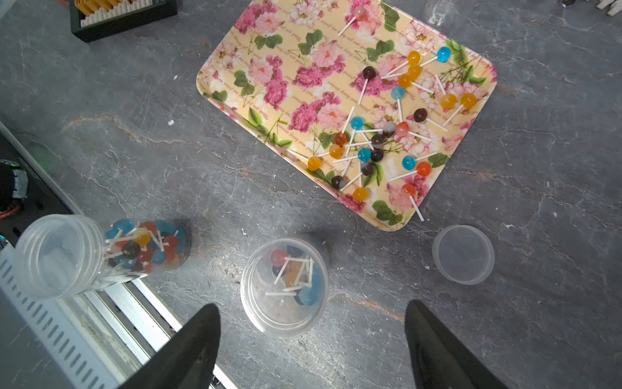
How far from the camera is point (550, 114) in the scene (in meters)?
0.253

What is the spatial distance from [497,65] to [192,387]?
0.377m

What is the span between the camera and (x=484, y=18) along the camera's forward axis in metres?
0.275

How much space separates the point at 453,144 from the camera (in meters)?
0.245

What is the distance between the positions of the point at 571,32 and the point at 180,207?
19.59 inches

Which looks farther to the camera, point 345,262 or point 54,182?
point 54,182

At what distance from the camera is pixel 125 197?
28.7cm

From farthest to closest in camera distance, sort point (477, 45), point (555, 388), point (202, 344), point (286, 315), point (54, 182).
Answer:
1. point (54, 182)
2. point (477, 45)
3. point (555, 388)
4. point (286, 315)
5. point (202, 344)

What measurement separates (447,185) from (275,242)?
208 mm

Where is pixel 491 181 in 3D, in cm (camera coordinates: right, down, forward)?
(19.7, -1.3, 25.0)

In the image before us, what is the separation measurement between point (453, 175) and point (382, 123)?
94mm

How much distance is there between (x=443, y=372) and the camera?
70 mm

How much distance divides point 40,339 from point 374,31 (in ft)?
1.736

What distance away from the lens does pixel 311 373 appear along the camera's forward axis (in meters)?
0.242

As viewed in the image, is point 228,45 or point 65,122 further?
point 65,122

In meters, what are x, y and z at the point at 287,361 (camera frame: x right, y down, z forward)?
(-0.025, 0.166, 0.245)

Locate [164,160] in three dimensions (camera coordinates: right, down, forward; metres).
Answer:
(-0.186, -0.040, 0.289)

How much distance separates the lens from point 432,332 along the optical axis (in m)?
0.077

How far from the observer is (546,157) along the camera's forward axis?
0.248m

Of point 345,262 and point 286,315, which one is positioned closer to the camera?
point 286,315

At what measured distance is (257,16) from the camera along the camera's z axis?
0.298m

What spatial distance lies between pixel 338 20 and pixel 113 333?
1.454 feet

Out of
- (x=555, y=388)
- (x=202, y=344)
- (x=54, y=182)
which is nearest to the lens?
(x=202, y=344)
